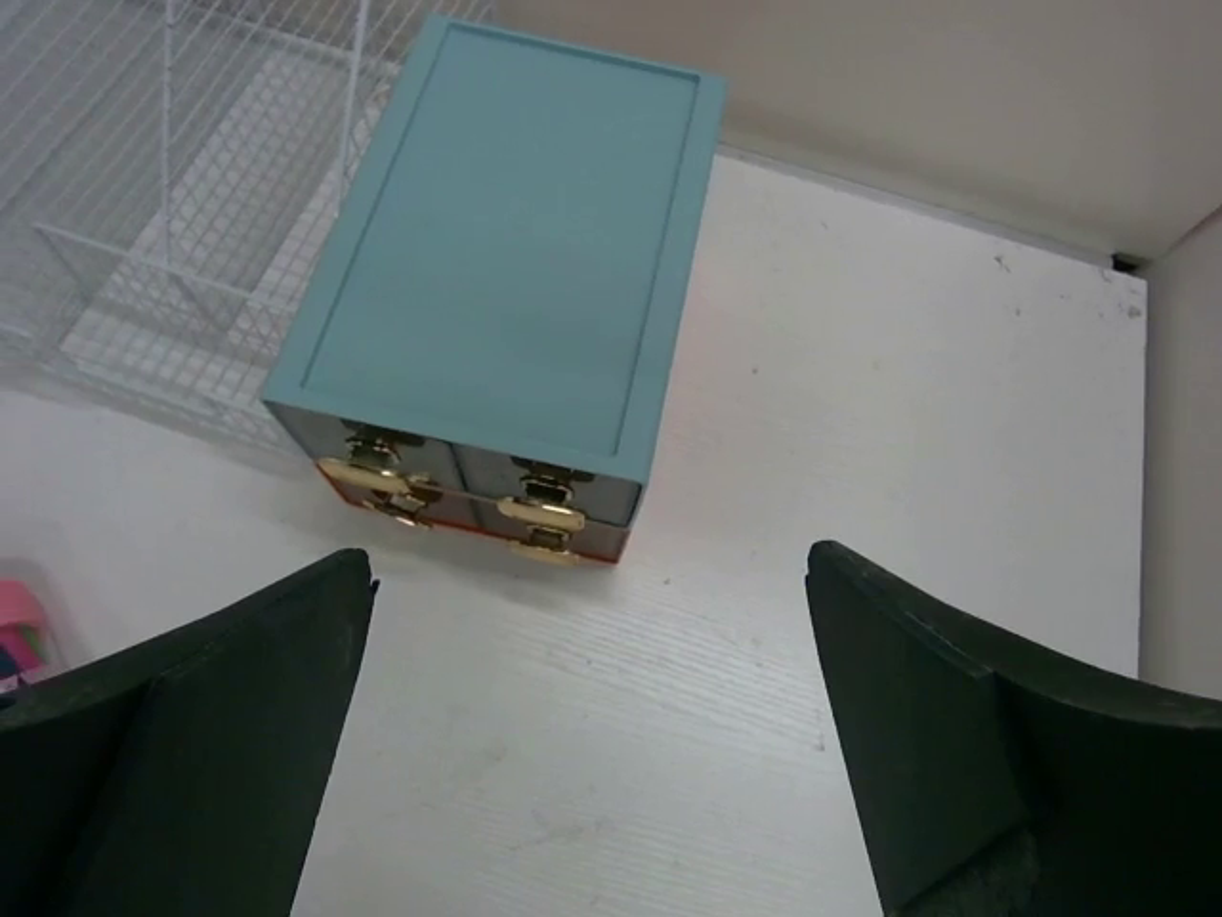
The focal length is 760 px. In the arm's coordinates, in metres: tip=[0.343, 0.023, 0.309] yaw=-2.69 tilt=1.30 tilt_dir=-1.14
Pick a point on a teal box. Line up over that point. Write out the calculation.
Teal box: pixel (516, 249)
Going straight down, the gripper lands at: (564, 719)
Offset right in the picture ~ -0.028 m
Offset up in the picture ~ 0.187 m
Picture right, in the arm's axes = (cos(yaw), sin(yaw)) = (cos(-2.69), sin(-2.69)) = (-0.900, -0.436)
Picture up, in the arm's axes = (-sin(yaw), cos(yaw)) = (0.436, -0.900)
Move = offset right * picture right + offset up * picture up = -0.028 * (-0.900, -0.436) + 0.187 * (0.436, -0.900) = (0.107, -0.156) m
New position = tip + move = (0.343, 0.023) + (0.107, -0.156) = (0.450, -0.133) m
Length of the move = sqrt(0.107**2 + (-0.156)**2) = 0.189 m
Lined up to begin with (within 0.02 m)? 0.189 >= 0.02, so no
